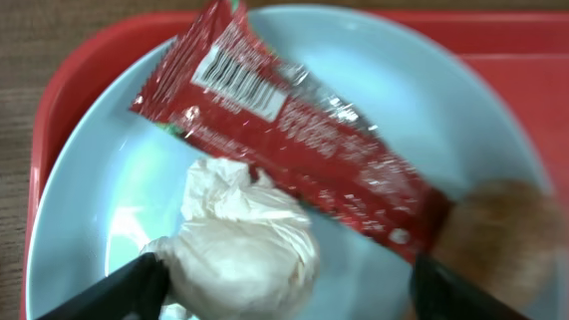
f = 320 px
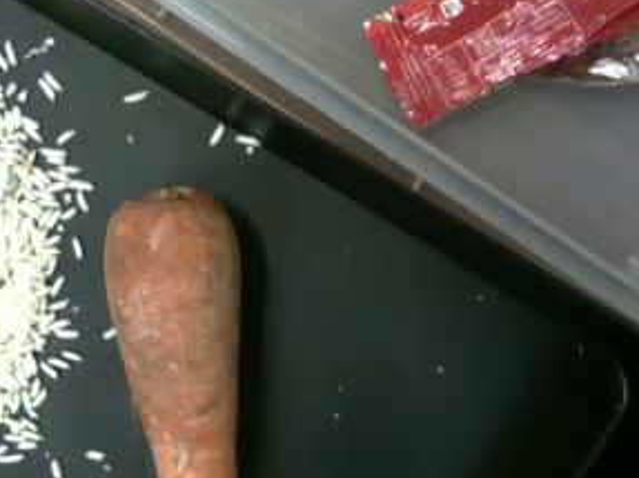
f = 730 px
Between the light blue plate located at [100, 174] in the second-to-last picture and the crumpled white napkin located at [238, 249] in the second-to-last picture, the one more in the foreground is the crumpled white napkin.
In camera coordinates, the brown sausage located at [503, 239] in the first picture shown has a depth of 10.3 cm.
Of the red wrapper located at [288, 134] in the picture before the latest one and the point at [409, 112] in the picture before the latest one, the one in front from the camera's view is the red wrapper located at [288, 134] in the picture before the latest one.
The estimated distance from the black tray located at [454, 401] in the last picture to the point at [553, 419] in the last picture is 3.0 cm.
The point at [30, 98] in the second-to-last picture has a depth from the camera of 13.8 cm.
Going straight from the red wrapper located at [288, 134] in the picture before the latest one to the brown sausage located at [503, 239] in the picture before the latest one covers 7.9 cm.
